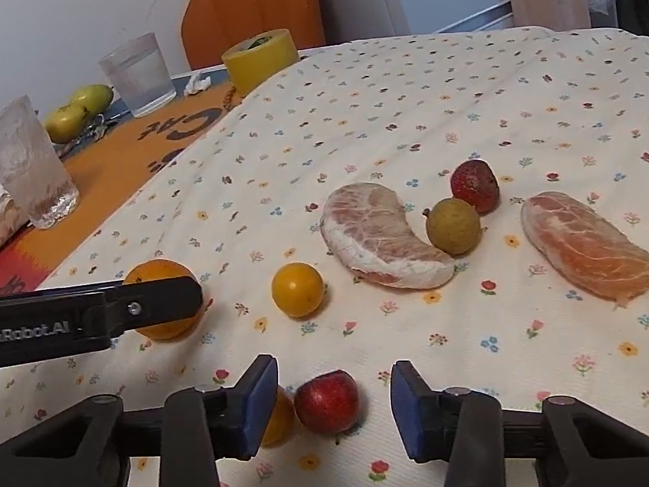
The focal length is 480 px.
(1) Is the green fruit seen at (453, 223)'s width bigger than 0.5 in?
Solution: yes
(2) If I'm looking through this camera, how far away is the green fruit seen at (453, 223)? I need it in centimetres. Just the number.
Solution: 20.6
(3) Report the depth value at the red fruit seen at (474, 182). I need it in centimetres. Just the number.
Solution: 22.5
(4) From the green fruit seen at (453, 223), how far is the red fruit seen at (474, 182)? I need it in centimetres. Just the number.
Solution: 3.3
